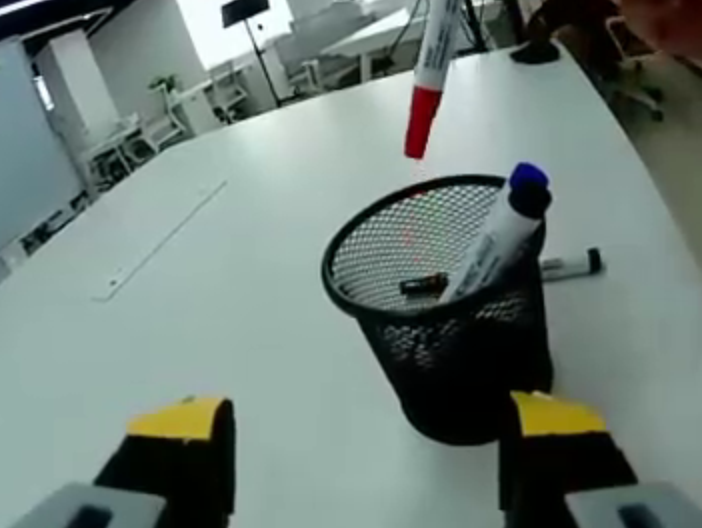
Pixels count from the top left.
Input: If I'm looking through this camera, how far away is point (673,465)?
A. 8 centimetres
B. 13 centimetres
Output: B
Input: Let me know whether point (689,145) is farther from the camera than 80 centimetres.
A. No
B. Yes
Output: B
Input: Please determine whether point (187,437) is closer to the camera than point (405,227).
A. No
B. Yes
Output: B
